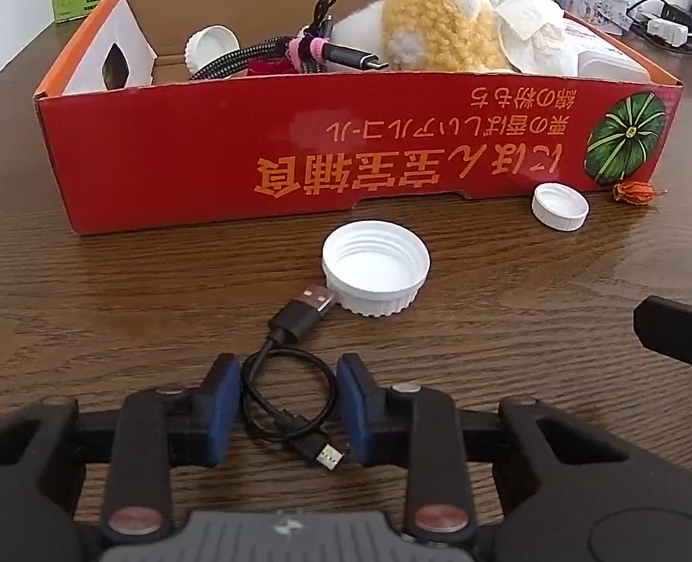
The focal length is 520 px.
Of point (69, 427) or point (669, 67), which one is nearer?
point (69, 427)

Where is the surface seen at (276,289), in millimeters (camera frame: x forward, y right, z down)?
(208, -28, 4)

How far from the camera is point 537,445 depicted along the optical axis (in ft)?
0.269

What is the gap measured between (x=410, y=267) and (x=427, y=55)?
0.355 ft

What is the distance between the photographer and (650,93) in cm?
23.4

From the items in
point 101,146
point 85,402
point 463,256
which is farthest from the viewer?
point 463,256

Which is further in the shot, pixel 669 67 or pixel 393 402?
pixel 669 67

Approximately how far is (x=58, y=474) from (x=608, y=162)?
289 millimetres

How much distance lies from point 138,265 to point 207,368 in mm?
64

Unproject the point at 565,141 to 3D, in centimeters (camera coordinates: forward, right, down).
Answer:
(24.4, 11.4, -6.9)

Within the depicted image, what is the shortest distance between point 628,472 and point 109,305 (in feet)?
0.619

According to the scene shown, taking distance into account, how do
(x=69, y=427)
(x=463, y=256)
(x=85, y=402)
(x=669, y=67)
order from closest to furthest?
(x=69, y=427) < (x=85, y=402) < (x=463, y=256) < (x=669, y=67)

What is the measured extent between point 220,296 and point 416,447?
13.7 cm

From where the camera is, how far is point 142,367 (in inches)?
6.88

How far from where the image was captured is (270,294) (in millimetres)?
206

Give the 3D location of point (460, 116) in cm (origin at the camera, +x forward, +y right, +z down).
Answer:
(21.9, 5.2, -7.2)

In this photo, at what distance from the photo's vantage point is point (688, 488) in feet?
0.202

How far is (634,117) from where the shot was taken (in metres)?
0.243

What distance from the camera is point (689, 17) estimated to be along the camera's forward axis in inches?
25.94

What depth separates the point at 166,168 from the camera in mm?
205

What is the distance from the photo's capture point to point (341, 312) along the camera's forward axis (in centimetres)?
20.1

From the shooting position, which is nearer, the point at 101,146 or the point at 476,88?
the point at 101,146

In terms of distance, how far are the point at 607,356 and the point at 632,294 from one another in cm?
4.6
